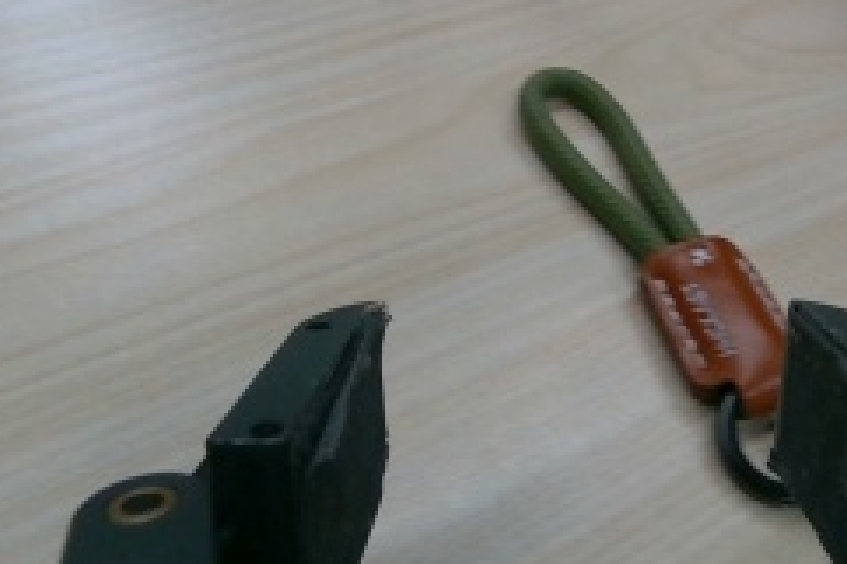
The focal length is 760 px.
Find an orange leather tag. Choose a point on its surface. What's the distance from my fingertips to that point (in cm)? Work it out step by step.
Where the fingertips would meet: pixel (586, 351), depth ≈ 11.4 cm
Orange leather tag: pixel (719, 313), depth ≈ 15.7 cm
Ahead = object depth - fingertip depth = 15.7 - 11.4 = 4.3 cm
Right of the fingertips ≈ 3.1 cm
Down from the fingertips ≈ -0.5 cm
Total distance = √(ahead² + right² + down²) = √(4.3² + 3.1² + (-0.5)²) = 5.3 cm
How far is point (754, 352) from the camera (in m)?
0.15
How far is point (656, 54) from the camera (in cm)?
22.4
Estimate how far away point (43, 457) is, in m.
0.13
